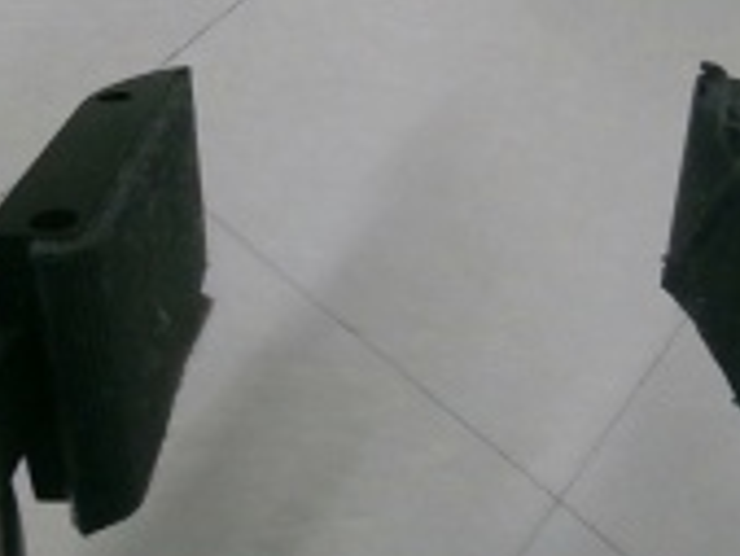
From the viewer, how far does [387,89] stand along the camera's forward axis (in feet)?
0.53

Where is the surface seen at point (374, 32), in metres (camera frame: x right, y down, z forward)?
(0.001, -0.043, 0.165)

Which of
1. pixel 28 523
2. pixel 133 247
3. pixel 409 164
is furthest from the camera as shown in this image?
pixel 409 164

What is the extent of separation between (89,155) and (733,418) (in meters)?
0.10

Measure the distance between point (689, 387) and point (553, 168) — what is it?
0.04 metres

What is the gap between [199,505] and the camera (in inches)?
5.12

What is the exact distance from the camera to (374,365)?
0.14 metres

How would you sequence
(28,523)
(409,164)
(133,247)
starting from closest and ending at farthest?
1. (133,247)
2. (28,523)
3. (409,164)

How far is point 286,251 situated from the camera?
0.480 ft

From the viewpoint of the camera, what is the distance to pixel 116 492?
0.267 ft

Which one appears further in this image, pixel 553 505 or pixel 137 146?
pixel 553 505

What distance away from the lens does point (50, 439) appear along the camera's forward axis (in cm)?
7.8

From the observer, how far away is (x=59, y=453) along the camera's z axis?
78 mm

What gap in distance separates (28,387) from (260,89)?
93 mm

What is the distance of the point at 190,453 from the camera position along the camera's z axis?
13.3 centimetres

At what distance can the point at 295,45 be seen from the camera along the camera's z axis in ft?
0.53

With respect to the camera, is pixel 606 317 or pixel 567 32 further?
pixel 567 32

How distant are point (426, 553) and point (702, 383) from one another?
0.05 metres

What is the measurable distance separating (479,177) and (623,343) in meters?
0.04

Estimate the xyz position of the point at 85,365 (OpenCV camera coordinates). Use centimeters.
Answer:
(-2.2, 0.7, 7.5)

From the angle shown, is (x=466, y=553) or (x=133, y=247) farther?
(x=466, y=553)

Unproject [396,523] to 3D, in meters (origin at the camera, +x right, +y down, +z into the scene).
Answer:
(0.004, 0.033, 0.131)

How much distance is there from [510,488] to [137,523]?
51mm
